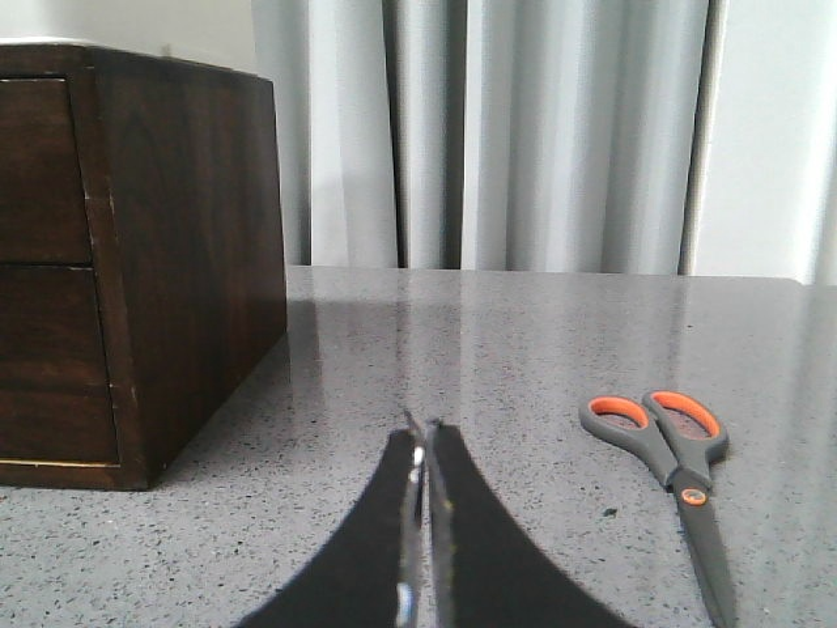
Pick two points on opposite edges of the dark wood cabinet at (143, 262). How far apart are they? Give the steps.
Physical span ≈ 20.8 cm
Endpoints: (143, 55), (143, 489)
Span in the image = 489 − 55 = 434 px
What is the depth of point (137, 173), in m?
0.299
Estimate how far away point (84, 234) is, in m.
0.282
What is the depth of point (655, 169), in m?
0.718
